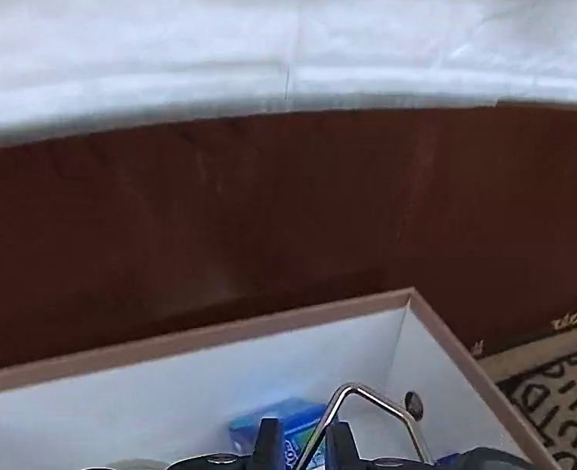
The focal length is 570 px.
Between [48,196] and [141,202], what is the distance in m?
0.046

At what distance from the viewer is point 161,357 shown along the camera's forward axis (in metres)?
0.307

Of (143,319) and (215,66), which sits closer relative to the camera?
(215,66)

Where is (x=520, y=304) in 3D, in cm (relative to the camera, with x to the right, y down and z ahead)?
(19.4, 5.5, 45.1)

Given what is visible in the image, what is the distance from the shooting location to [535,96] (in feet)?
1.252

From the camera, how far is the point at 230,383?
1.093 ft

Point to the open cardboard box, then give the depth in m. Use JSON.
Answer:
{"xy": [155, 350], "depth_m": 0.303}

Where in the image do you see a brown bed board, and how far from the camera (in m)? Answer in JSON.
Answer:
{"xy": [201, 215], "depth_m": 0.289}

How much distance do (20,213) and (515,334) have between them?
15.93 inches

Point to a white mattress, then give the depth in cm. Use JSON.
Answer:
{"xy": [125, 30], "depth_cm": 24.8}

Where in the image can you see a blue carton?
(290, 427)

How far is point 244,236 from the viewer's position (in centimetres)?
30.6

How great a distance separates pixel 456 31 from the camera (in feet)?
1.075

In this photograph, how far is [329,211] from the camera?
1.056ft

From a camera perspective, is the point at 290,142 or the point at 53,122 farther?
the point at 290,142

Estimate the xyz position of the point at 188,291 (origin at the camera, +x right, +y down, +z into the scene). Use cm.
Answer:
(-5.4, 3.0, 30.8)

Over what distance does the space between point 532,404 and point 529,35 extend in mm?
289

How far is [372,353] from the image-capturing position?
370 millimetres

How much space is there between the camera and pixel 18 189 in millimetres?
241

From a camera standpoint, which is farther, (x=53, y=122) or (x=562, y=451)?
(x=562, y=451)

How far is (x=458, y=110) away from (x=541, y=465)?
0.667ft
